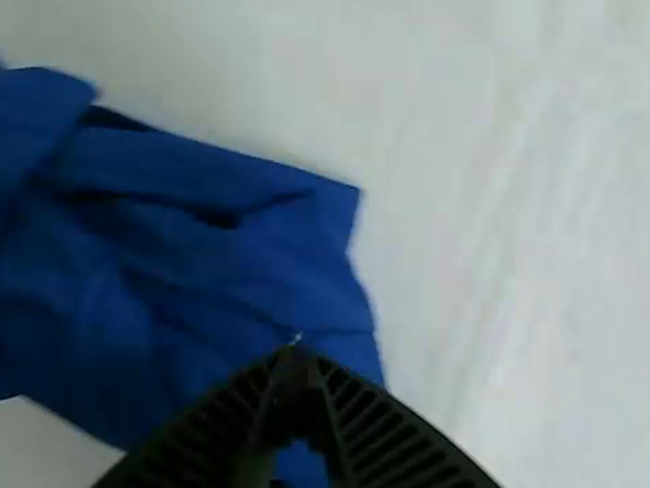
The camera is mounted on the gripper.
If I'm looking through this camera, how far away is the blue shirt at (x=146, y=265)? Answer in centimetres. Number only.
18.4
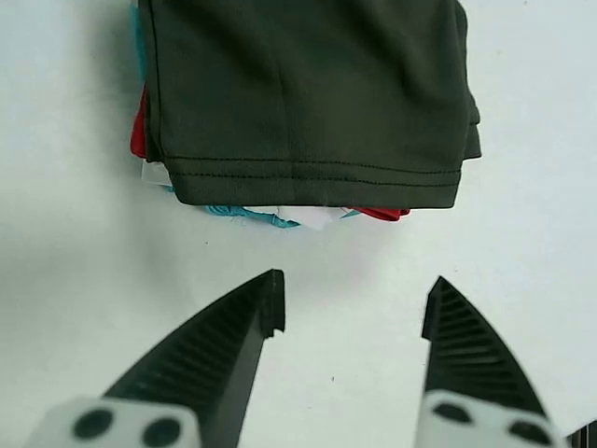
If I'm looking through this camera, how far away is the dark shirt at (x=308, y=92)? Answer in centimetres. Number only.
16.2
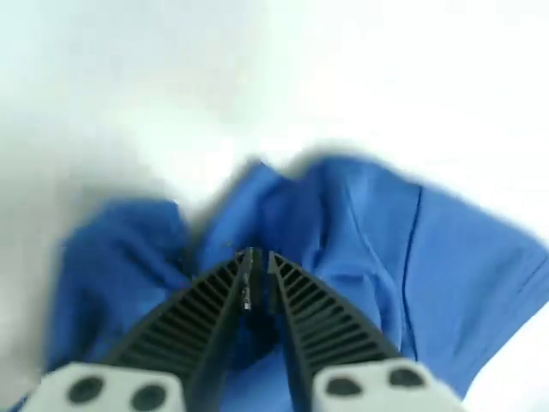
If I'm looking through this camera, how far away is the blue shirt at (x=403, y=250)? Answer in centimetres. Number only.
18.2
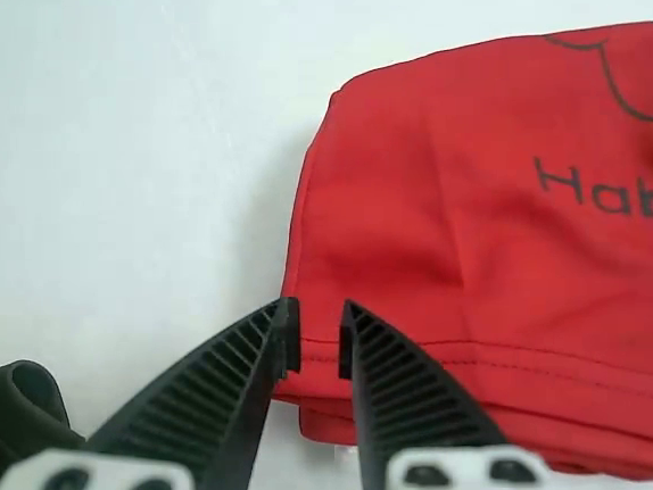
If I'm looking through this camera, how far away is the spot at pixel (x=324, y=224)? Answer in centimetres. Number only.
17.4
